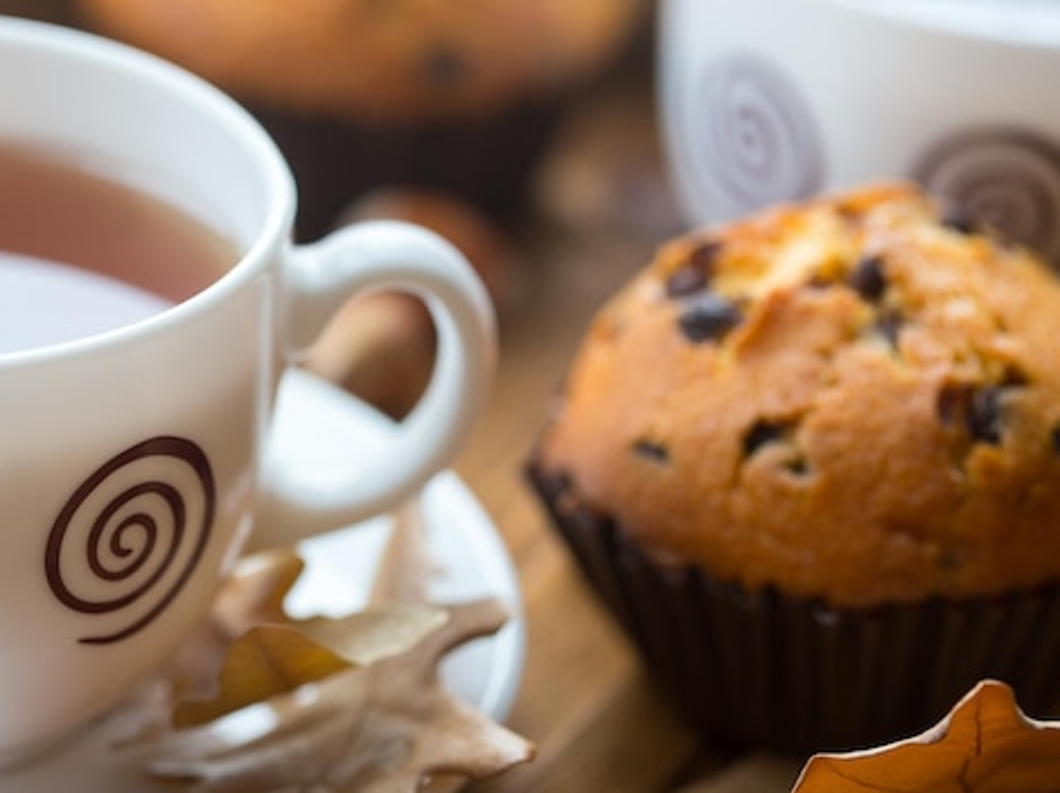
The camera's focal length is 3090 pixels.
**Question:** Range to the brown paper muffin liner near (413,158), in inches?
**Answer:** 19.4 inches.

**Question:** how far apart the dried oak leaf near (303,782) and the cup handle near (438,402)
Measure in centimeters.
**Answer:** 5.3 centimeters.

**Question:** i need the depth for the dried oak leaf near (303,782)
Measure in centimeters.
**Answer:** 35.7 centimeters.

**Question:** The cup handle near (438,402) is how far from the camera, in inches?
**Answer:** 15.0 inches.

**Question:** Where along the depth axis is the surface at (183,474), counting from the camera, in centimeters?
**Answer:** 34.5 centimeters.

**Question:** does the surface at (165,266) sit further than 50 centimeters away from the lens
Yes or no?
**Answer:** No.

